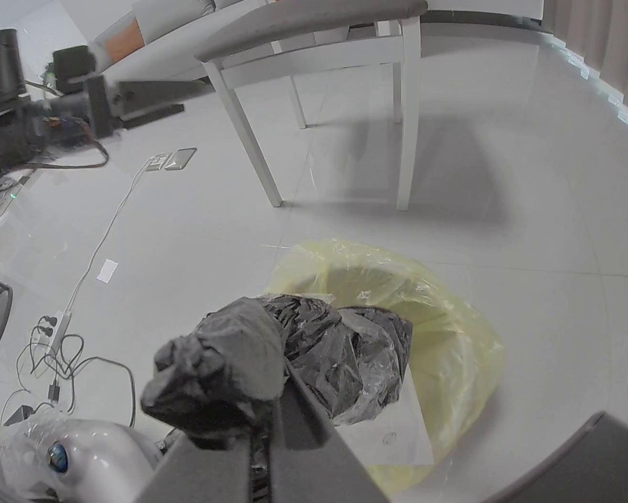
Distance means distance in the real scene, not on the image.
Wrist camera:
From point [221, 292], how far is point [331, 61]? -> Roughly 53.5 centimetres in a straight line.
From point [286, 107], how far is point [288, 130]? -> Roughly 18.9 centimetres in a straight line.
From point [470, 283], how far is point [464, 376]? -> Roughly 33.0 centimetres in a straight line.
How far from the camera would you say point [288, 130] is? -> About 86.0 centimetres.
How far away from the viewer does point [464, 376] sit? -> 21.3 centimetres.
Point [470, 283] vs point [331, 61]: how much deeper into the scene is the first? -> Roughly 16.0 centimetres farther from the camera.
